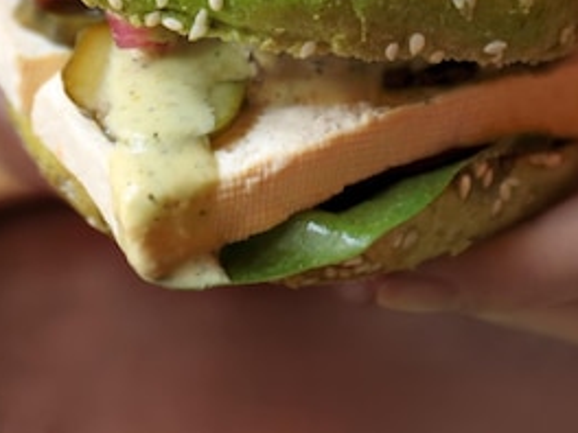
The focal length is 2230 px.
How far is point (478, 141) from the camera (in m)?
0.35
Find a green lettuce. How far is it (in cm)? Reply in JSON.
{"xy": [336, 230], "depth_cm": 33.7}
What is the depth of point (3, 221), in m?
0.43
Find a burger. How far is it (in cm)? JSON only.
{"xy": [294, 16], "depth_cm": 32.3}
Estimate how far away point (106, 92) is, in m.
0.34
